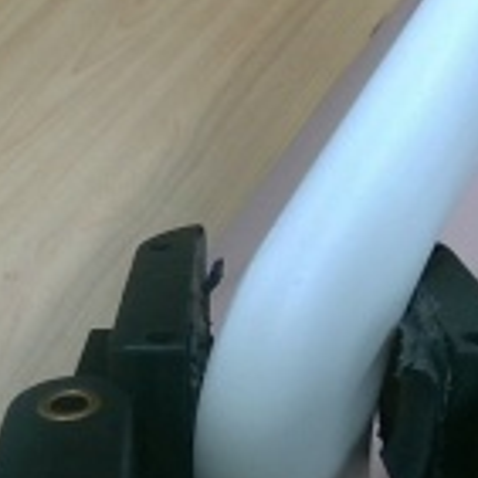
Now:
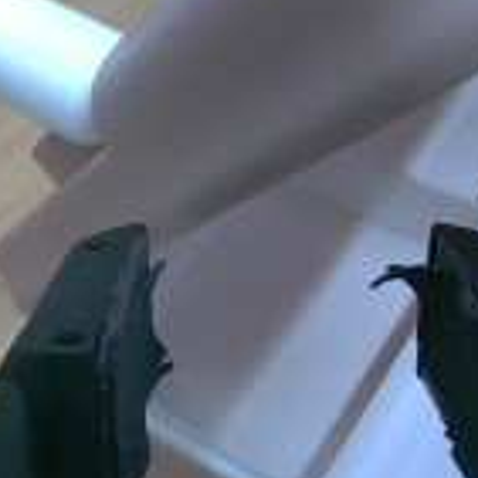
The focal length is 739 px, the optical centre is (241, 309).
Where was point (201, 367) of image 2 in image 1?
out of view
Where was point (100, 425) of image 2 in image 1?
on the gripper
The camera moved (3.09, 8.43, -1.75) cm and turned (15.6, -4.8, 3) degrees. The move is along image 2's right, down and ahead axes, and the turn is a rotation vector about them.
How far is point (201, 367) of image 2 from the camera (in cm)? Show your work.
Match in image 1: out of view, so can't triangulate
Depth by eye ≈ 20.2 cm
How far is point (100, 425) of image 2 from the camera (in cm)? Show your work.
Match in image 1: it moves with the camera, so can't triangulate
Depth by eye ≈ 8.2 cm
